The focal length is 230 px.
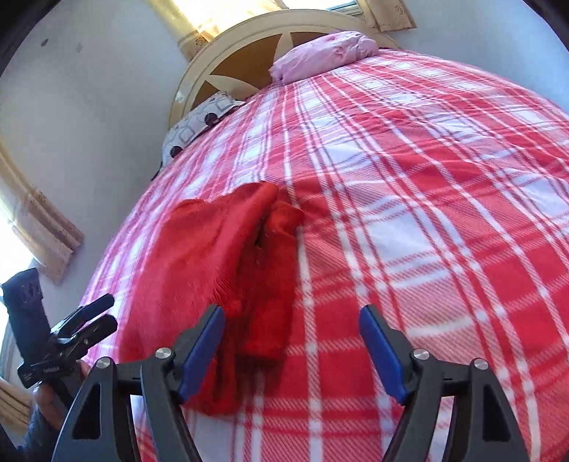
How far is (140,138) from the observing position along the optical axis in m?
1.641

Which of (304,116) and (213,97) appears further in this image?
(213,97)

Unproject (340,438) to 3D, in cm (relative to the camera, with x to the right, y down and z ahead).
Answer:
(3.0, 11.2, 8.1)

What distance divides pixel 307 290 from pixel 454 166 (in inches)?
7.58

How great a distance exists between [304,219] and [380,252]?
0.092 meters

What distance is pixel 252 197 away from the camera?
0.232 metres

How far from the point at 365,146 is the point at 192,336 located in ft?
0.925

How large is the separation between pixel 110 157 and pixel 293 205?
217.7 cm

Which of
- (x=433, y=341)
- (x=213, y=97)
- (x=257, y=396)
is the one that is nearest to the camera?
(x=433, y=341)

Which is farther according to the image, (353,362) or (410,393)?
(353,362)

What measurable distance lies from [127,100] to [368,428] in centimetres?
227.8

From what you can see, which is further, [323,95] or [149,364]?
[323,95]

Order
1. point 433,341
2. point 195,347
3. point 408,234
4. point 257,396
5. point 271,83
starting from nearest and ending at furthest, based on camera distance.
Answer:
point 195,347 < point 433,341 < point 257,396 < point 408,234 < point 271,83

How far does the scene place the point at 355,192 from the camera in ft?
0.722

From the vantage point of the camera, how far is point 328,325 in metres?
0.142

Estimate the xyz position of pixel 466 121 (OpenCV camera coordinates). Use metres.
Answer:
(0.246, -0.157, 0.208)

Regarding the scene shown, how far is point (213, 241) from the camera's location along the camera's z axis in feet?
0.688

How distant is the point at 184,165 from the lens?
806 millimetres

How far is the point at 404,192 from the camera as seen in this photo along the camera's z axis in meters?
0.189

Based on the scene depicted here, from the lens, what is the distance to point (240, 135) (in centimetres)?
62.9

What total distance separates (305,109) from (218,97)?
0.914 metres

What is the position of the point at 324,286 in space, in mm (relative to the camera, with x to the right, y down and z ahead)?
(30, 42, 167)

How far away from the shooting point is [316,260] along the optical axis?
0.189 m
